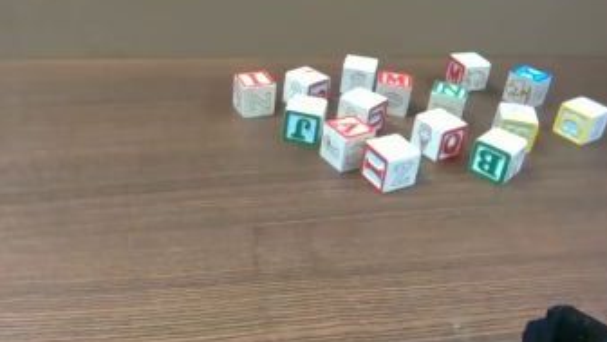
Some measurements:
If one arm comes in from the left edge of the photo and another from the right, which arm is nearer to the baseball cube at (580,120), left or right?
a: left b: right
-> b
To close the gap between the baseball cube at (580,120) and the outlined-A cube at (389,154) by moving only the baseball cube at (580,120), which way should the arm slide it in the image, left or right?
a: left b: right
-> a
